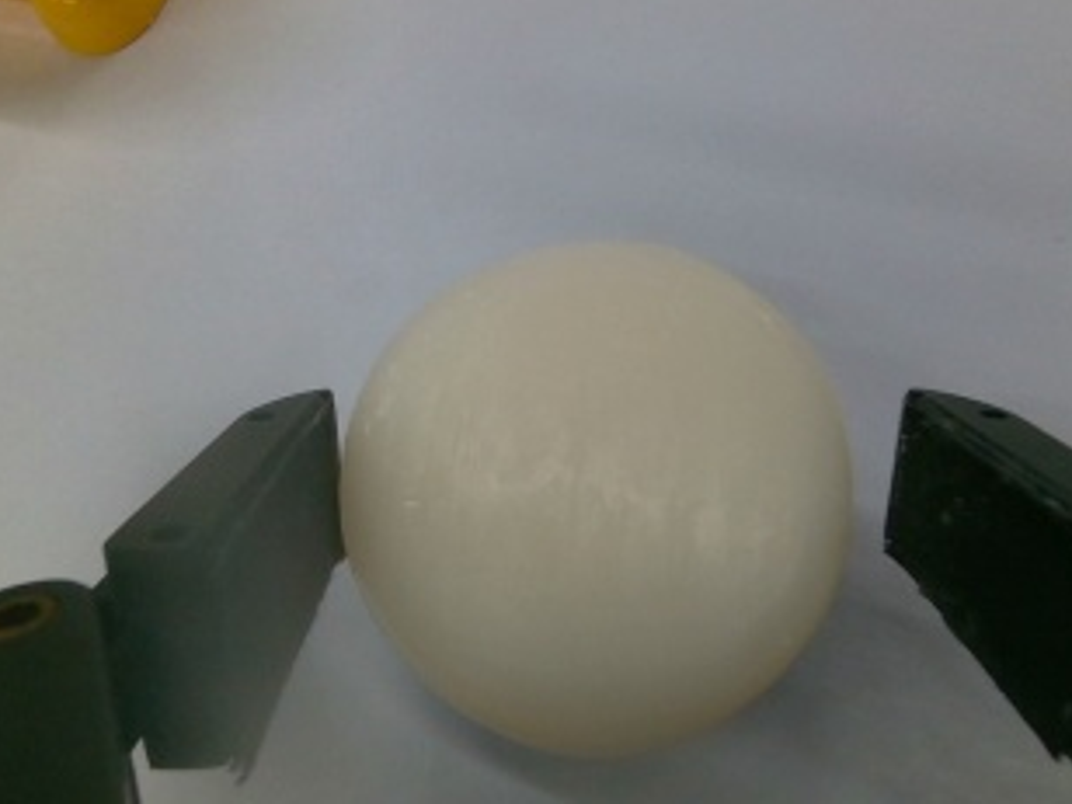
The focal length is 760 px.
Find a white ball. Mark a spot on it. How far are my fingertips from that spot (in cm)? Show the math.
Where the fingertips would meet: at (608, 429), depth ≈ 11.2 cm
White ball: at (596, 485), depth ≈ 7.3 cm
Forward = object depth − fingertip depth = 7.3 − 11.2 = -3.9 cm
Right of the fingertips ≈ -0.4 cm
Down from the fingertips ≈ 0.3 cm
Straight-line distance = √(forward² + right² + down²) = √((-3.9)² + (-0.4)² + 0.3²) = 3.9 cm
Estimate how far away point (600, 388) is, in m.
0.077
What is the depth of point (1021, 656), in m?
0.073
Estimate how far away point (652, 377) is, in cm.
7.7
